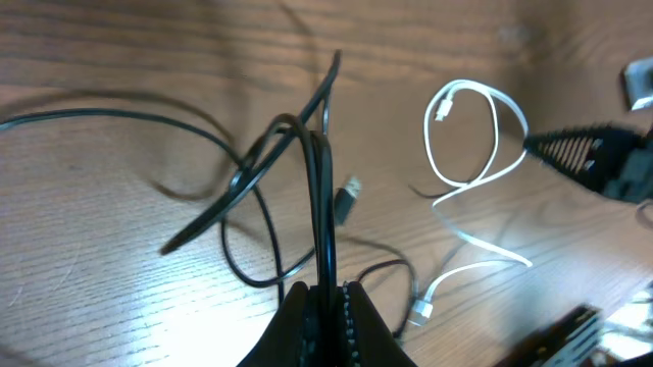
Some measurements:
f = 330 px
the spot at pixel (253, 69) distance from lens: 25 centimeters
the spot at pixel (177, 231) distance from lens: 23 centimeters
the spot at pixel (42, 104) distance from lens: 19 centimeters
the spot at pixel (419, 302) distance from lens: 35 centimeters
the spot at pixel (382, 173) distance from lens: 32 centimeters
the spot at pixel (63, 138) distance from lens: 20 centimeters
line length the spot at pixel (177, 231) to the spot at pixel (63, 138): 9 centimeters
